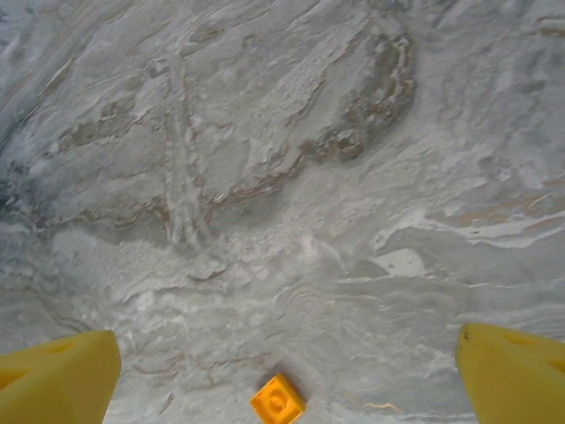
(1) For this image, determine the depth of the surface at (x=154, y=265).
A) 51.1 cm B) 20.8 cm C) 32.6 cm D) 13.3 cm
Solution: C) 32.6 cm
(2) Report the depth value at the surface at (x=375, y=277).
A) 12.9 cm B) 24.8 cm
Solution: B) 24.8 cm
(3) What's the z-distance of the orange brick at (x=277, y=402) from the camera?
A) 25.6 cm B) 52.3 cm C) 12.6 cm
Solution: A) 25.6 cm
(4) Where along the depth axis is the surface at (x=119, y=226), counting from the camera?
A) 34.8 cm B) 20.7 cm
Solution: A) 34.8 cm
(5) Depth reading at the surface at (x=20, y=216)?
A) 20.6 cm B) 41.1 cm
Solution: B) 41.1 cm
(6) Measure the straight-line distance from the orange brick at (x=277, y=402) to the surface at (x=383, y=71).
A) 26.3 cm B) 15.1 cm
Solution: A) 26.3 cm
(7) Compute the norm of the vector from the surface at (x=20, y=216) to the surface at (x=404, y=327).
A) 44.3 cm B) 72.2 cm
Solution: A) 44.3 cm
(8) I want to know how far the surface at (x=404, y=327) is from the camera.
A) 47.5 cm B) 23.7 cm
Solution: B) 23.7 cm
